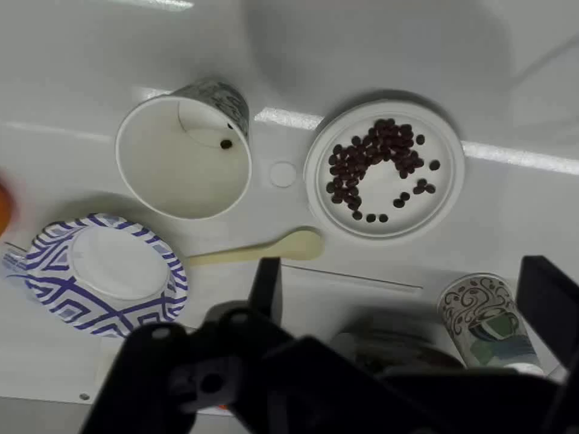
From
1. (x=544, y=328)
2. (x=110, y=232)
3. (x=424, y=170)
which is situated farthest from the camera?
(x=110, y=232)

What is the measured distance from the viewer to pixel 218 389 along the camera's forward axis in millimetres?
116

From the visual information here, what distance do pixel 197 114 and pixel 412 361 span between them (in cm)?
31.6

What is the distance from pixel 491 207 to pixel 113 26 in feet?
1.236

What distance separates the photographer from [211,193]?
340mm

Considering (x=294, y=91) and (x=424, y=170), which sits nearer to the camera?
(x=294, y=91)

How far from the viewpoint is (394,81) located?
37.5 cm

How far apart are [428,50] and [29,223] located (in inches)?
16.38

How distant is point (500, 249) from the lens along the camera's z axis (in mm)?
456

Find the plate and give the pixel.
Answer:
(455, 170)

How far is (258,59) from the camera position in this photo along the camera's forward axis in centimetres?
37.3

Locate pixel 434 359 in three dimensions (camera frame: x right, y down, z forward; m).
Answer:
(0.151, 0.149, 0.451)

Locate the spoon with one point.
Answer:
[262,251]

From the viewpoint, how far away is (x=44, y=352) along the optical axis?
0.562 meters

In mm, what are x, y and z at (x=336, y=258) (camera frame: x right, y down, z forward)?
(51, 44, 471)

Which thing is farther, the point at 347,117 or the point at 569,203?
the point at 569,203

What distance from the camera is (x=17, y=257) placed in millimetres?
487

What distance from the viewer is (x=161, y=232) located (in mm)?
464

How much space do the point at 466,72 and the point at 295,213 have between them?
7.96 inches
